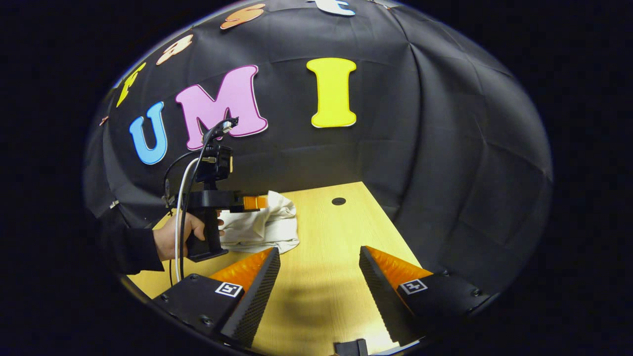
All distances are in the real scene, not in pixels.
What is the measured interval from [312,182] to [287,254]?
0.39 m

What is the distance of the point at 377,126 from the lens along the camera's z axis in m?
0.56

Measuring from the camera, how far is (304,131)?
21.53 inches

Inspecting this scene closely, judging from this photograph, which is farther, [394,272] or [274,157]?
[274,157]

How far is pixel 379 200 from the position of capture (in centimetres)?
76.2

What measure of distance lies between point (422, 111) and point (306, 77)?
0.47 metres

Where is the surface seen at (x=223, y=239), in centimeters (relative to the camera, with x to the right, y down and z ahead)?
(-30.2, 20.8, 41.3)

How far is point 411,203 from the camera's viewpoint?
26.65 inches

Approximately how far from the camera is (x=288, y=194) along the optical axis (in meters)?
0.72

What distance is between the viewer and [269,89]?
1.426 ft

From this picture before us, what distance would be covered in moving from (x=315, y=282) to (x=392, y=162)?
0.60 meters

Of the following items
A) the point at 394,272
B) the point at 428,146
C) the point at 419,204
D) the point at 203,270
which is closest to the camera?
the point at 394,272

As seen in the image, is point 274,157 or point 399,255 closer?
point 399,255

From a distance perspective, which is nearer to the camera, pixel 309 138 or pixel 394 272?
pixel 394 272

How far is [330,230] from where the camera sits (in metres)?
0.48

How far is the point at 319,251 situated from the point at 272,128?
1.584 feet

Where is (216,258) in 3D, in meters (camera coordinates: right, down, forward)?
(-0.330, 0.283, 0.382)

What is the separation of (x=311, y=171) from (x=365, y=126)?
305 mm

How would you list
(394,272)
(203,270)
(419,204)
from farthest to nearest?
(419,204) > (203,270) > (394,272)

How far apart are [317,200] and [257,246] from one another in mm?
321

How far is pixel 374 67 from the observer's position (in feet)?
1.32

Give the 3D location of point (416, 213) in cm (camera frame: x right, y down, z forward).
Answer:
(49.5, 18.1, 66.6)

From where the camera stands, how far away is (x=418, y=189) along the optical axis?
625 millimetres
